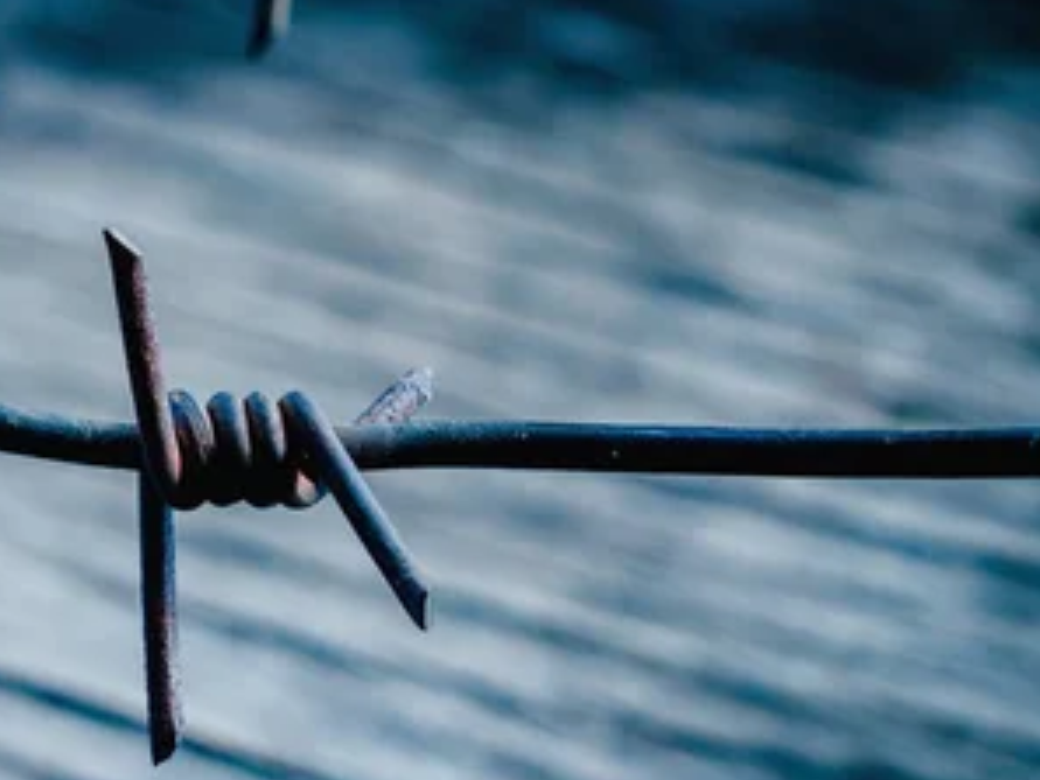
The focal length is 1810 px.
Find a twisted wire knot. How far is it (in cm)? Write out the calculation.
Pixel: (232, 470)
Opposite edges: (113, 232), (176, 743)
Span in pixels = sqrt((176 - 113)**2 + (743 - 232)**2) = 515 px
True span ~ 3.1 cm
Distance from the camera = focal length * true span / span in pixels = 1810 * 3.1 / 515 = 10.9 cm
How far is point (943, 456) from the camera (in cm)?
10.6
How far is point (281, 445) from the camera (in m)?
0.11
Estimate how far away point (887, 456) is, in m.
0.11
